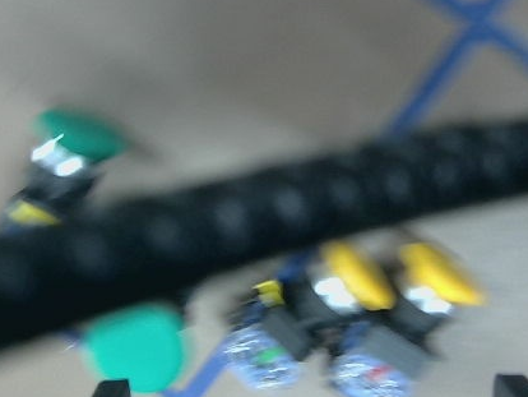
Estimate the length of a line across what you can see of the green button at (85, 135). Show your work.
Real size ≈ 3.7 cm
Edges: (41, 113), (118, 152)
Size in the image = √((118 − 41)² + (152 − 113)²) = 86 px
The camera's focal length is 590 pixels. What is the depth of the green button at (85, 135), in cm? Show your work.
Depth = focal length × real size ÷ size in the image = 590 × 3.7 ÷ 86 = 25.4 cm
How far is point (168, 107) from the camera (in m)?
0.274
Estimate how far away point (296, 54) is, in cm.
26.6
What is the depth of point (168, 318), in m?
0.212
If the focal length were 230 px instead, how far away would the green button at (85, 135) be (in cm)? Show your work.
Depth = focal length × real size ÷ size in the image = 230 × 3.7 ÷ 86 = 9.9 cm
